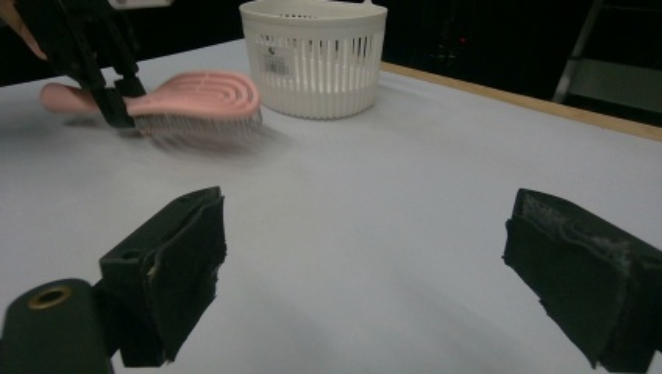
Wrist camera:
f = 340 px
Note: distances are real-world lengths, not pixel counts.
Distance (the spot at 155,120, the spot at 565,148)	15.0 in
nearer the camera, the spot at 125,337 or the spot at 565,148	the spot at 125,337
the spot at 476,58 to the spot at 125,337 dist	77.2 in
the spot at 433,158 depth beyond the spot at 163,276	9.3 in
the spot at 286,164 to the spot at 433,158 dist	5.1 in
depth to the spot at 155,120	12.3 in
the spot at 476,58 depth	67.9 in
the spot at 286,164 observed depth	11.5 in
